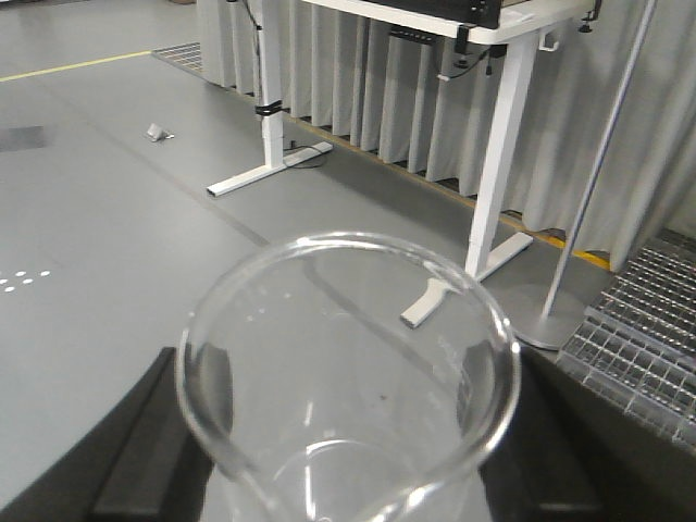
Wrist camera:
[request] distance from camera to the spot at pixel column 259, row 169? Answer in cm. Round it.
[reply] About 227 cm
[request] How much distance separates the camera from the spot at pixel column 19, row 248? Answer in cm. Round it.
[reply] About 182 cm
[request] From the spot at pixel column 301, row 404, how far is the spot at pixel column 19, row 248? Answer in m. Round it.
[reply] About 1.99 m
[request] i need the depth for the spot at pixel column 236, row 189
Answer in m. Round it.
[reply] About 2.18 m
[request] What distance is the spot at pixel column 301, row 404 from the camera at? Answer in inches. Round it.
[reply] About 6 in
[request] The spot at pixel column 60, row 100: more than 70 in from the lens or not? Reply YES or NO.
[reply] YES
